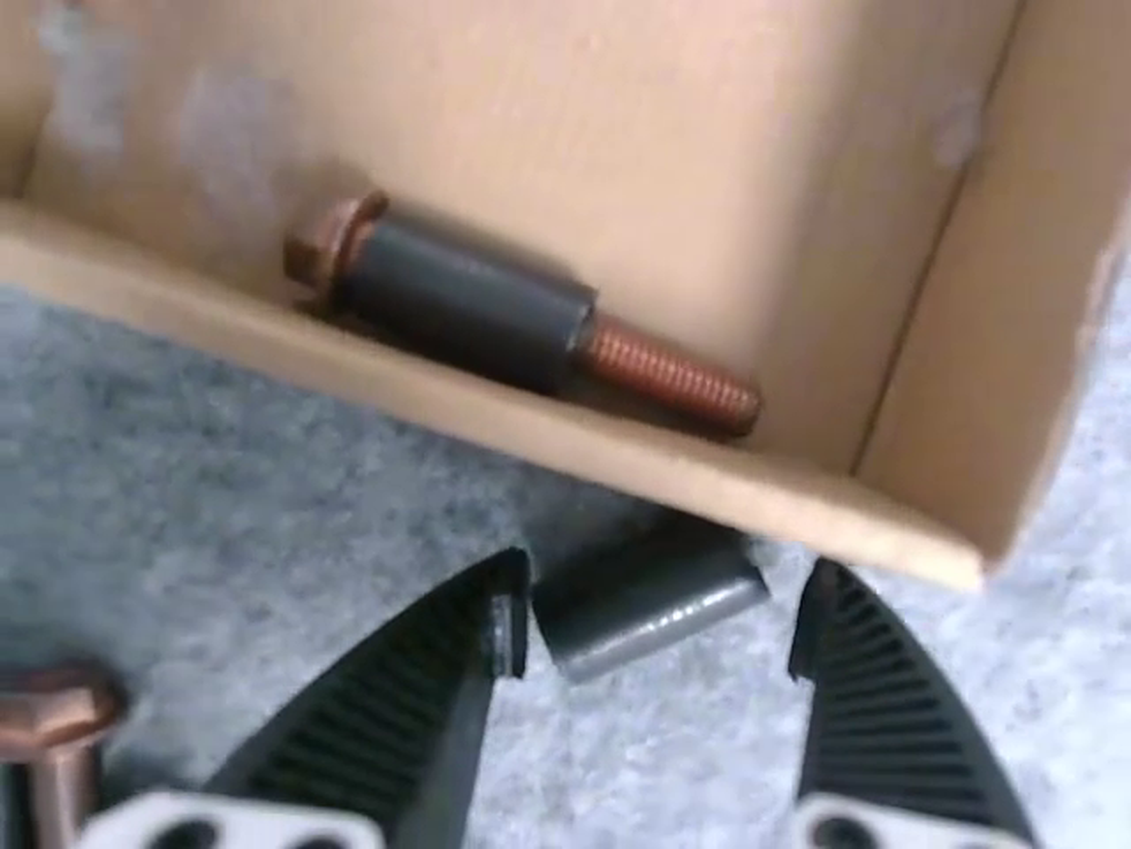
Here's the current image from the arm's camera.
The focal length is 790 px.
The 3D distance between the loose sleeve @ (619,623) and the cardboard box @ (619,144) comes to 78 mm.
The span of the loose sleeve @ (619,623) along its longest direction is 36 mm.
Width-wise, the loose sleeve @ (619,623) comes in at 19 mm.
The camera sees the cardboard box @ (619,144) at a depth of 132 mm.
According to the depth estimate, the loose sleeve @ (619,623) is 125 mm from the camera.
